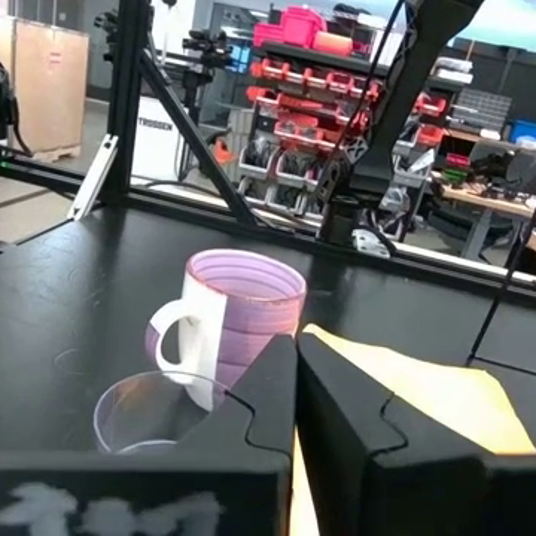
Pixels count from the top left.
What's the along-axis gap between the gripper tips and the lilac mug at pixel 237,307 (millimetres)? 183 mm
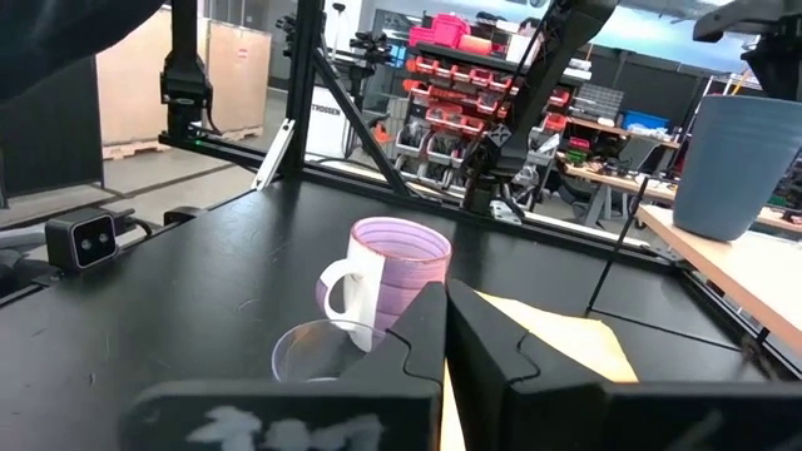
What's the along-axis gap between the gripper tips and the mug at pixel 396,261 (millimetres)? 183 mm
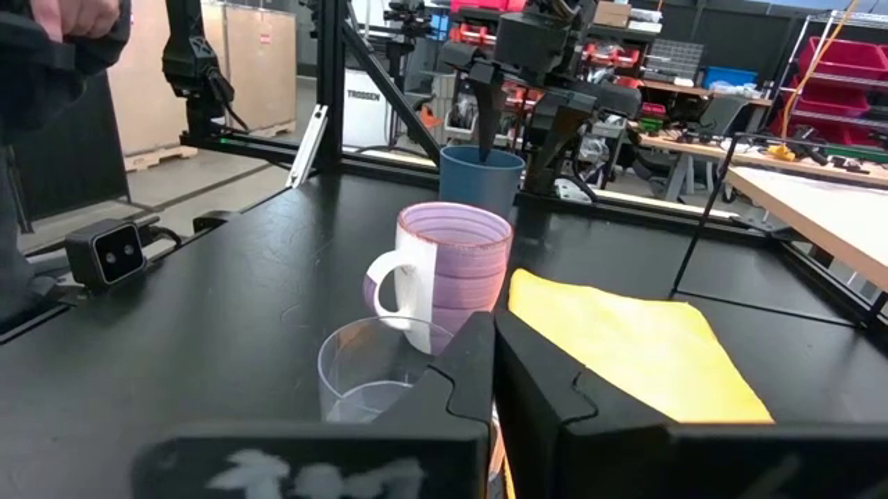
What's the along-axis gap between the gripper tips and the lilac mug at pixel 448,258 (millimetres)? 185 mm
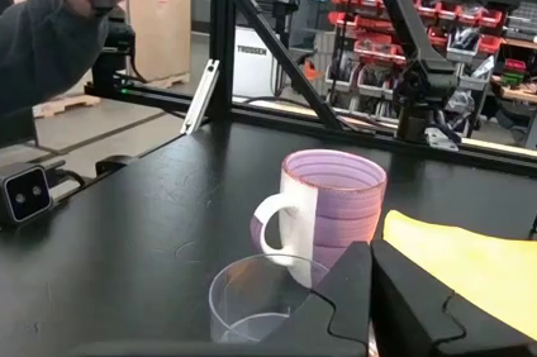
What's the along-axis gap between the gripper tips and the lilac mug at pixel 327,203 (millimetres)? 185 mm
